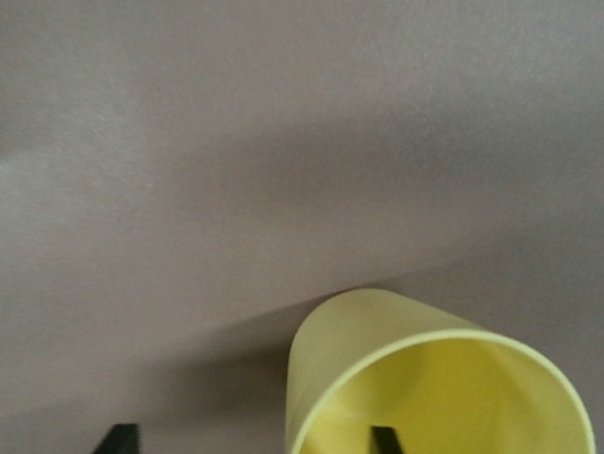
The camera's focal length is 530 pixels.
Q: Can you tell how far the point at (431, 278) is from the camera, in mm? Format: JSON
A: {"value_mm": 202}
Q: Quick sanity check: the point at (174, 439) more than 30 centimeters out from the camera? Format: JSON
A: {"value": false}
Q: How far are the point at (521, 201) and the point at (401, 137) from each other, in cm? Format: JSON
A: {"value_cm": 5.3}
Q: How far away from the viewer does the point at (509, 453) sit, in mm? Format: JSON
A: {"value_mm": 141}
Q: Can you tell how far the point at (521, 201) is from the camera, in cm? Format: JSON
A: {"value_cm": 20.3}
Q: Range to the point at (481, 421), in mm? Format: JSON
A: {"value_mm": 155}
